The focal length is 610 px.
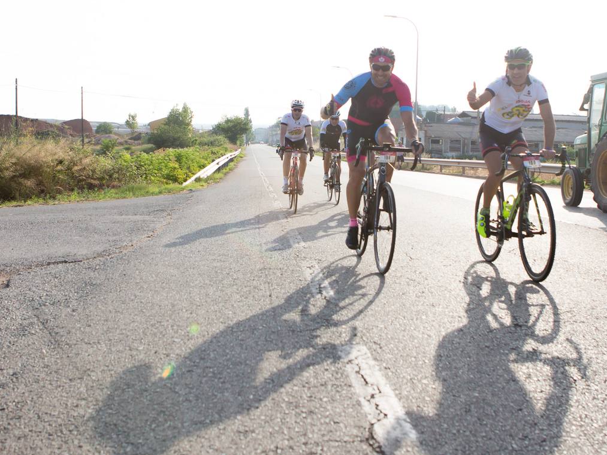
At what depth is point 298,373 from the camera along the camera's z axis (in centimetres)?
302

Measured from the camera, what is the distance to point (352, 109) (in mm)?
6268

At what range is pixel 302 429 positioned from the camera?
2435 mm

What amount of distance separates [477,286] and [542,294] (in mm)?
489

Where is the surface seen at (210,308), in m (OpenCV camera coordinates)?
(-0.64, 0.56, 4.24)

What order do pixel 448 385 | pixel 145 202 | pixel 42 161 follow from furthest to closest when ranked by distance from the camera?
pixel 42 161
pixel 145 202
pixel 448 385

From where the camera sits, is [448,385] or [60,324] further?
[60,324]

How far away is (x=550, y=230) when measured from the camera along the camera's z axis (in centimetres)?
485

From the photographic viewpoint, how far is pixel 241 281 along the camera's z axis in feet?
16.7

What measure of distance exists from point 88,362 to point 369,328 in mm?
1618

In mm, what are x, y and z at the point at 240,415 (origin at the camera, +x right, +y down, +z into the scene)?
(-264, 789, 2571)

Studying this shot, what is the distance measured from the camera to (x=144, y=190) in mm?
16493

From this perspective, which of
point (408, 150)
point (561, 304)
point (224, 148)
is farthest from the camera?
point (224, 148)

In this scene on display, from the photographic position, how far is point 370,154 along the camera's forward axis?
6.41 meters

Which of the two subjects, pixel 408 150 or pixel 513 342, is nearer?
pixel 513 342

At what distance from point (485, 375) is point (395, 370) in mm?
432

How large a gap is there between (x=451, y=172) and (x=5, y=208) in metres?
21.9

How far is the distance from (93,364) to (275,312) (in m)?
1.31

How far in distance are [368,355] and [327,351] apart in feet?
0.75

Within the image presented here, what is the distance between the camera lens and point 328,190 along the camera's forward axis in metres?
12.4

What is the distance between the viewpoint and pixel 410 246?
21.8ft

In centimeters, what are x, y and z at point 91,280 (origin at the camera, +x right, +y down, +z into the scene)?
(-180, 45, 522)

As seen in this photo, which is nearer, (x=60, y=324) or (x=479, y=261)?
(x=60, y=324)
